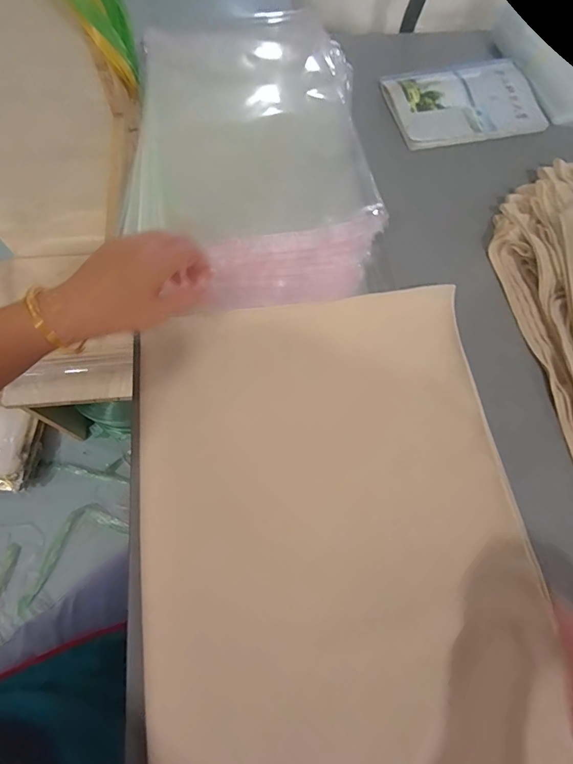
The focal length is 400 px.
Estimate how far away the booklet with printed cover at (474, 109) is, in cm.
57.5
